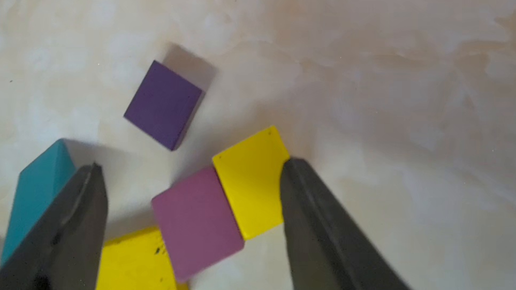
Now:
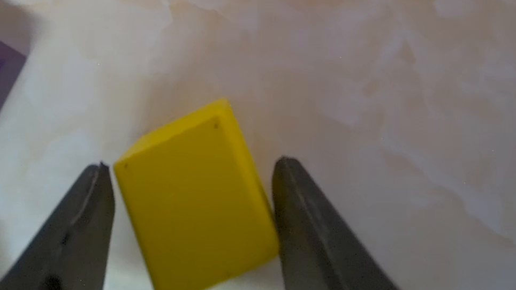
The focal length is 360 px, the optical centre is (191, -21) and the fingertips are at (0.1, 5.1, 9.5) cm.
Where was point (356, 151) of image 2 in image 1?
[436, 168]
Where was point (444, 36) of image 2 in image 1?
[494, 92]
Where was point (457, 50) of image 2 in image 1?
[504, 102]
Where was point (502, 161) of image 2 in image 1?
out of view
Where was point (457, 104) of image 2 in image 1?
[507, 140]
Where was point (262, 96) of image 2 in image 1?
[368, 126]
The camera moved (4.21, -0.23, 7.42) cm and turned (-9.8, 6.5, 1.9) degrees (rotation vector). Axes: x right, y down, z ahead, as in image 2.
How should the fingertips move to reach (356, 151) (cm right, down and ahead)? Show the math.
In image 1: (436, 168)
Lens distortion: small, but non-square pixels can throw off triangulation
Estimated depth ≈ 10.8 cm
Right of the camera ≈ 4.9 cm
Down from the camera ≈ 4.8 cm
Offset = (right, down, depth) - fingertips = (4.9, 4.8, 10.8) - (0.1, 5.1, 9.5) = (4.8, -0.3, 1.3) cm
Between the fingers? maybe
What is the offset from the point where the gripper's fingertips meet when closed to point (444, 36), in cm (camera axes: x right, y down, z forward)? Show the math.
In image 1: (494, 92)
Lens distortion: small, but non-square pixels can throw off triangulation
Estimated depth ≈ 11.1 cm
Right of the camera = (x - centre x) · depth / focal length = (444 - 191) · 11.1 / 360 = 7.8 cm
Down from the camera = (y - centre y) · depth / focal length = (36 - (-21)) · 11.1 / 360 = 1.8 cm
Offset = (right, down, depth) - fingertips = (7.8, 1.8, 11.1) - (0.1, 5.1, 9.5) = (7.7, -3.3, 1.6) cm
Between the fingers? no
